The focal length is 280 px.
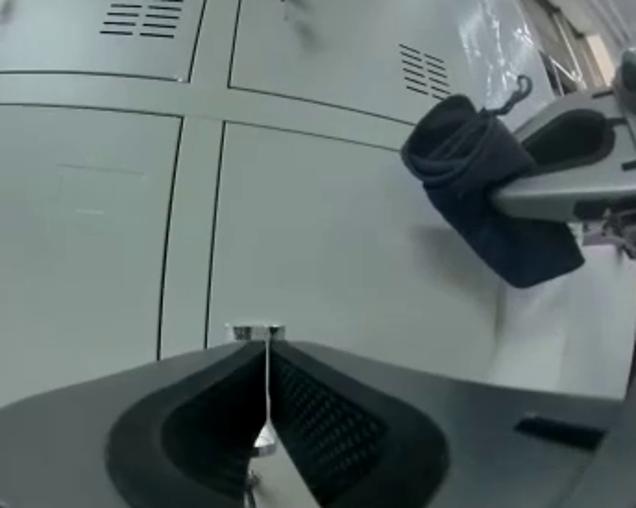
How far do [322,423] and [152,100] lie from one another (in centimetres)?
21.7

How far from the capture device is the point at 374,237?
0.232m

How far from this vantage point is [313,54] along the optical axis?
0.691 feet

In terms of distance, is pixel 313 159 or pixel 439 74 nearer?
pixel 313 159

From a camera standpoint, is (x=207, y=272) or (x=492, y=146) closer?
(x=492, y=146)

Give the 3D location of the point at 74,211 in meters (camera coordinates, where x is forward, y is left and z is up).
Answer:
(0.142, 0.161, 0.022)

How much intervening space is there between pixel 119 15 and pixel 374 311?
0.332 m

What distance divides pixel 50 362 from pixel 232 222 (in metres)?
0.165

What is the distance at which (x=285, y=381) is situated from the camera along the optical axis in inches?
4.06

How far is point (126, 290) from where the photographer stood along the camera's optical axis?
0.521 feet

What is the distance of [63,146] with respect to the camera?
0.442 ft

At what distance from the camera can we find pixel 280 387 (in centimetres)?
10.7

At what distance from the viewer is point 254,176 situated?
0.192 m

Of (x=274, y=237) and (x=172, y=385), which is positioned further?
(x=274, y=237)

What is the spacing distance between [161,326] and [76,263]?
0.237 feet

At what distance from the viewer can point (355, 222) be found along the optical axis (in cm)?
22.5

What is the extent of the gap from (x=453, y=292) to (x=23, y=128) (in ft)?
1.295

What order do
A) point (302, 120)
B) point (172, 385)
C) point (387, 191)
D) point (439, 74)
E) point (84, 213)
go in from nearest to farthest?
1. point (172, 385)
2. point (84, 213)
3. point (302, 120)
4. point (387, 191)
5. point (439, 74)

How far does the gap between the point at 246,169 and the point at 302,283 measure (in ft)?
0.307

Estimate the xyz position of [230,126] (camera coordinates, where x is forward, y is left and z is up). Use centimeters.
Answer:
(18.3, 6.3, 9.4)

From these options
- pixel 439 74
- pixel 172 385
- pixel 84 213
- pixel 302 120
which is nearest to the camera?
pixel 172 385

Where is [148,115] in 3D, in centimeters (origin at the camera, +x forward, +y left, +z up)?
(15.9, 12.0, 9.8)

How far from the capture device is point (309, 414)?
89 millimetres
